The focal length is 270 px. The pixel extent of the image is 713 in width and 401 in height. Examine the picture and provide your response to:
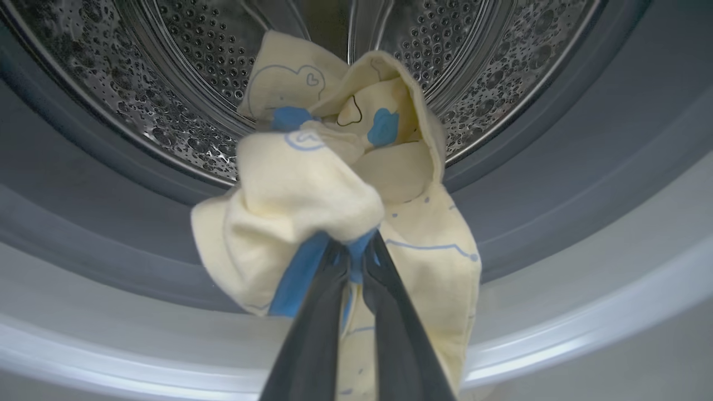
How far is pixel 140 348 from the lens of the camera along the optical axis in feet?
0.519

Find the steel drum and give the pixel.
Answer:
(194, 55)

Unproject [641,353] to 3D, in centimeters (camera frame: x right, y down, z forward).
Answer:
(19.1, 9.6, 17.0)

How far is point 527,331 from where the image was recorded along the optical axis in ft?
0.541

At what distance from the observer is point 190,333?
16.5cm

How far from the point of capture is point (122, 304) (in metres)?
0.149

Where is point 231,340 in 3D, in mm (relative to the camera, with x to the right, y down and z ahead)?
(-79, 83, 170)

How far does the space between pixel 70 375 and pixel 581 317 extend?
29.6cm

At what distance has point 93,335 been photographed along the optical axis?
0.488ft

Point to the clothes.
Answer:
(312,189)

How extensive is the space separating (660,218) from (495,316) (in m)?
0.095

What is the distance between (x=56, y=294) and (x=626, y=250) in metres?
0.297

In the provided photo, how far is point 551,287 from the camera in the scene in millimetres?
151

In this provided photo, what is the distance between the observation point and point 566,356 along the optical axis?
0.152m

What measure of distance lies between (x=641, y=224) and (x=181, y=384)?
26.7 centimetres

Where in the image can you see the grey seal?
[83,184]

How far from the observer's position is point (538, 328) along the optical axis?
0.535 feet
